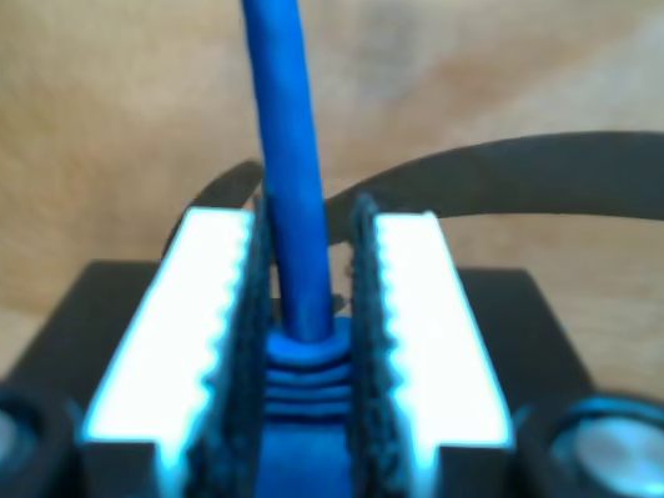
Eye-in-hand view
### Point (401,64) is less than 10 cm from camera, true? True or false?
false

### Now find how far point (116,104) is from point (625,127). Report lengths in cm. Reply in plain English.
Just about 13.1 cm.

### Give me the direct distance from point (227,76) to point (660,280). Report lengths in cm. Reply in plain English.
Somewhere around 12.7 cm.

### depth of point (412,65)
Report lengths in cm. Reply in plain English.
It's roughly 18.7 cm from the lens.

### Roughly how far is point (401,64) from point (331,23) in the actual scene, in cm? Reply in plain English.
Straight line: 2.0 cm.

### Estimate how far from the lens point (660,280) is. Report lengths in cm. Reply in plain English.
It's 20.5 cm away.

### What distance separates point (116,104) from the camera, in cm? Reply in plain English.
Estimated at 20.2 cm.

### At what distance from the camera does point (625,127) appear, in cm? Reply in plain English.
I'd estimate 19.0 cm.

